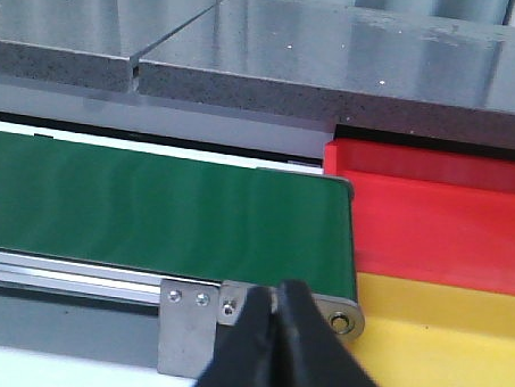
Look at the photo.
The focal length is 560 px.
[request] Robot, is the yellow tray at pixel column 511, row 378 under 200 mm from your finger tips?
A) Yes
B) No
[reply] B)
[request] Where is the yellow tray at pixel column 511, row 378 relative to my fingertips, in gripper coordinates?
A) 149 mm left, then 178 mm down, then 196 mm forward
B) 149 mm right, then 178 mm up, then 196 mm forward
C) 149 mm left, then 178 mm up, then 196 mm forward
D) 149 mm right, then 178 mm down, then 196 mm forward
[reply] D)
